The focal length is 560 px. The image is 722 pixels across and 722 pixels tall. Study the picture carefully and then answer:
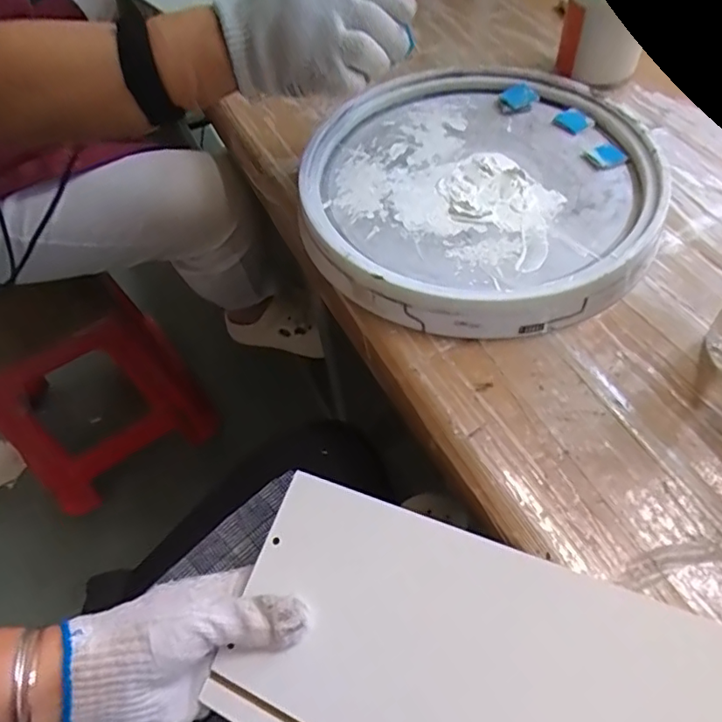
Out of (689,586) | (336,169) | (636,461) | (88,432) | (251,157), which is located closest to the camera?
(689,586)

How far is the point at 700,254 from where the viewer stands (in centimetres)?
43.7

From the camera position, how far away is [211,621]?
0.313m

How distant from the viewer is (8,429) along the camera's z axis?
97.3cm

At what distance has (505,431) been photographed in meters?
0.362

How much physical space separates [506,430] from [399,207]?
0.205 metres

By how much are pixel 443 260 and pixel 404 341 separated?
0.227ft

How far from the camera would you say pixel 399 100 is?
53.5 centimetres

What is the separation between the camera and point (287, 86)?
416 millimetres

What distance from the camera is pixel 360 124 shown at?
52.2cm

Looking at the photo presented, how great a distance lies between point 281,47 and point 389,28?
0.083 meters

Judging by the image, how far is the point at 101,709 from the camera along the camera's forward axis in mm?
301

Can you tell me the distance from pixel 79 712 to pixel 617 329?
41.1 cm

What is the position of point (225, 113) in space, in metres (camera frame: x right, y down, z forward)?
(-0.137, -0.252, 0.567)

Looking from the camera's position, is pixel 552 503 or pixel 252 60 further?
pixel 252 60

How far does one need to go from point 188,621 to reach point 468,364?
0.237 m

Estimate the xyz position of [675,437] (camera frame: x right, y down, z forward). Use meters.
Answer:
(0.198, 0.048, 0.351)

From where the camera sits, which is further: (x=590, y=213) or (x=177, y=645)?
(x=590, y=213)

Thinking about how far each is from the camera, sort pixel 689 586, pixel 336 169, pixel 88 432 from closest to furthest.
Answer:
1. pixel 689 586
2. pixel 336 169
3. pixel 88 432

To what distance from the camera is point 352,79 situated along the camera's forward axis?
41.7 centimetres

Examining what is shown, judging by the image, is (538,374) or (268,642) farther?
(538,374)

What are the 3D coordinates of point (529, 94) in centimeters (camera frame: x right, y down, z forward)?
(15.6, -24.7, 51.8)

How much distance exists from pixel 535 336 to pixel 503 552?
160 mm
